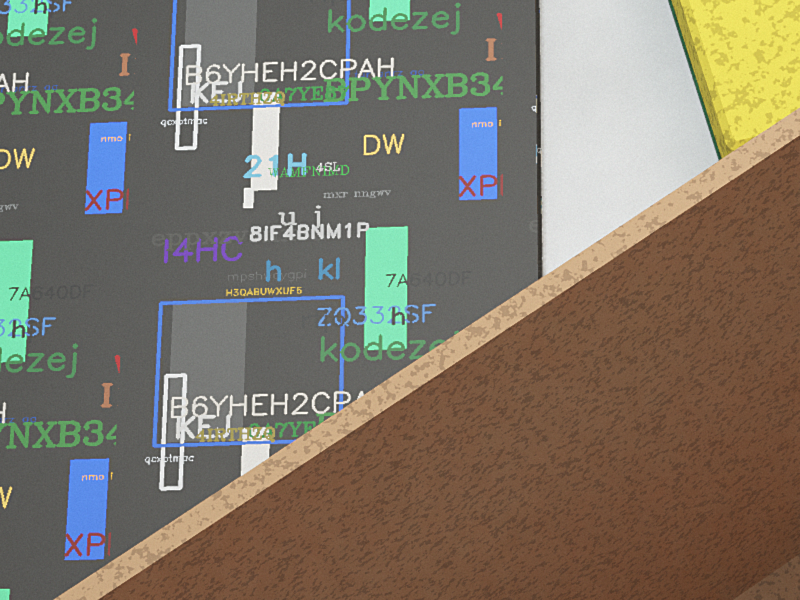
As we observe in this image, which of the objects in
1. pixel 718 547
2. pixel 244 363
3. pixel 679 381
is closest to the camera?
pixel 679 381

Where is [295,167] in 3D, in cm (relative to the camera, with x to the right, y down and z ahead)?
(-2.8, -3.6, 93.2)

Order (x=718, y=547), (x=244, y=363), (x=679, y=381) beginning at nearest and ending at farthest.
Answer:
(x=679, y=381) < (x=718, y=547) < (x=244, y=363)

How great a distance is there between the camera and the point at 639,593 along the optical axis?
841 mm

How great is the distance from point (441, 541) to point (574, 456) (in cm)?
3.5

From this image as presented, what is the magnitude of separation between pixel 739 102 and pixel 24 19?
200 mm

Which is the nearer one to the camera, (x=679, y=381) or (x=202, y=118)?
(x=679, y=381)

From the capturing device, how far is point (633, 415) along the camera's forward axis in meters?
0.755

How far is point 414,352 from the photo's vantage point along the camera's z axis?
903 mm

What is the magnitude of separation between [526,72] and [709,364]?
19.8 cm

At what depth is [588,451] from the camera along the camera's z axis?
0.755 m

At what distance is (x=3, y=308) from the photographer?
0.921 meters

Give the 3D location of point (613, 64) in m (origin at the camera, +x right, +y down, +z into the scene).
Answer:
(0.060, -0.066, 0.966)

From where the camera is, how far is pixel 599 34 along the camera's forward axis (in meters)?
0.971

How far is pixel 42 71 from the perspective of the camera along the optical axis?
0.954 metres

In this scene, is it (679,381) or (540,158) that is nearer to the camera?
(679,381)

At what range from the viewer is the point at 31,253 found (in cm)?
92.8

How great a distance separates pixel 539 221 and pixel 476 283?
0.135 feet

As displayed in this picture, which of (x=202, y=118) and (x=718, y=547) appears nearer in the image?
(x=718, y=547)

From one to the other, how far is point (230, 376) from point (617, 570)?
5.34 inches

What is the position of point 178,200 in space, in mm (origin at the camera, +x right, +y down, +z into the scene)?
(-60, -27, 931)

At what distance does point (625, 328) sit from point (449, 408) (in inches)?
1.81

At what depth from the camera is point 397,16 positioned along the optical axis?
3.122 ft
